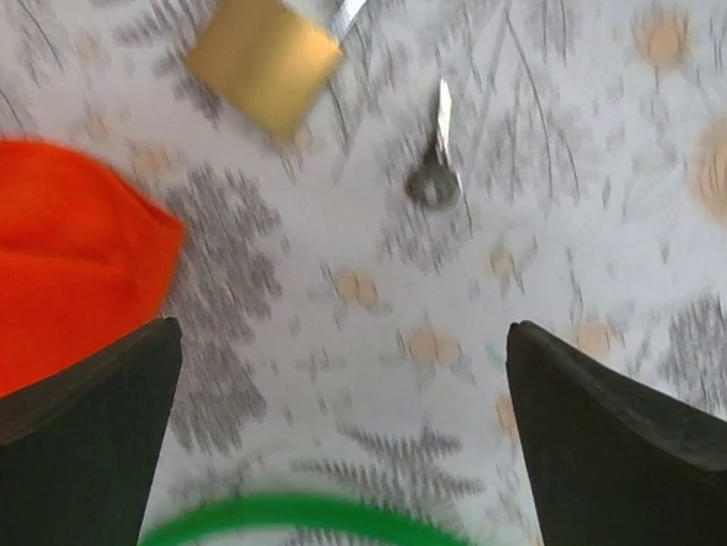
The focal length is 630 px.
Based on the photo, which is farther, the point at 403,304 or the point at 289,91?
the point at 403,304

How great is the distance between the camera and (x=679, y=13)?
0.200 m

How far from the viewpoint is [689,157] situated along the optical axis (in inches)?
8.20

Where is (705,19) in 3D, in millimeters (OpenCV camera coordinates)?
(109, -81, 199)

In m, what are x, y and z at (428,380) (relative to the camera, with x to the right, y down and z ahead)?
(0.025, 0.041, 0.243)

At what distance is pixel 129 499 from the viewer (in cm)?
11.6

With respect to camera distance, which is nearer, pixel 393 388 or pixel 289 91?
pixel 289 91

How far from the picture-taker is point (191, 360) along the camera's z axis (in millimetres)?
263

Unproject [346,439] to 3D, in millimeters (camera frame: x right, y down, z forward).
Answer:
(-7, 66, 255)

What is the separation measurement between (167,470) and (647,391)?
228 millimetres

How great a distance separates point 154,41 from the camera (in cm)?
23.8

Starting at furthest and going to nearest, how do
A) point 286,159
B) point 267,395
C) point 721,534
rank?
point 267,395, point 286,159, point 721,534

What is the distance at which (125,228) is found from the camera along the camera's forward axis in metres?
0.239

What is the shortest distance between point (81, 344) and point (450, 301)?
15.3 cm

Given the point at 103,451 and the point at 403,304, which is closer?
the point at 103,451

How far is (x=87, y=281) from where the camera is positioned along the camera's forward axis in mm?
253

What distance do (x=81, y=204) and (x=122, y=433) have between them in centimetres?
16.9

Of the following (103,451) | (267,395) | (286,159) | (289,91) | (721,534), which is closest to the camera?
(721,534)

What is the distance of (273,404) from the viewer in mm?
259

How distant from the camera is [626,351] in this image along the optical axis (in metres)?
0.226

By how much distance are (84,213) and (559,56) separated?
0.191 m

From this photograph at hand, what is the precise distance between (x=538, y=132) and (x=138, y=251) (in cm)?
15.2

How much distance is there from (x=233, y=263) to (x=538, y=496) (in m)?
0.158
